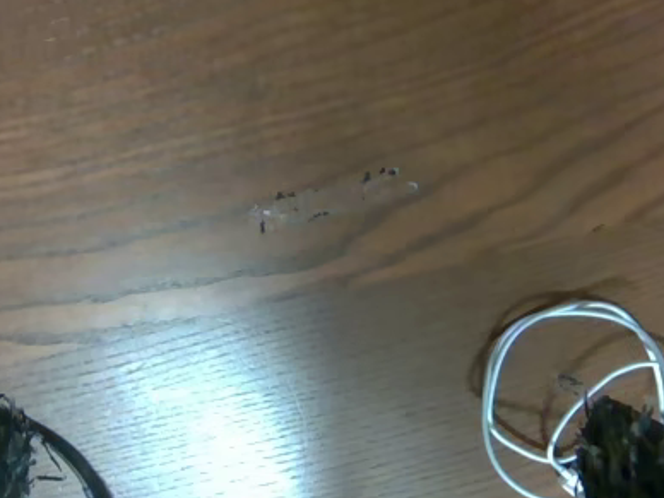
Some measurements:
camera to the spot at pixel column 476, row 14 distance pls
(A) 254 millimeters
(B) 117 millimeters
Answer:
(A)
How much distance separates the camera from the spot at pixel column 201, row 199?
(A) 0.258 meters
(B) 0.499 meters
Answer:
(A)
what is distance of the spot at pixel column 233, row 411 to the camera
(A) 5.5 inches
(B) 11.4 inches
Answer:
(B)
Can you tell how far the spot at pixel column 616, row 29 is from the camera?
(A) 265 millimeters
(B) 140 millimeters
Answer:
(A)
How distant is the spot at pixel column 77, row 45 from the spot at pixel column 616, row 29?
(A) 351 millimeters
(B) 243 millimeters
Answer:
(B)
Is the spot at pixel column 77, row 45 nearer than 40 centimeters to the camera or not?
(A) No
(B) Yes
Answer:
(B)
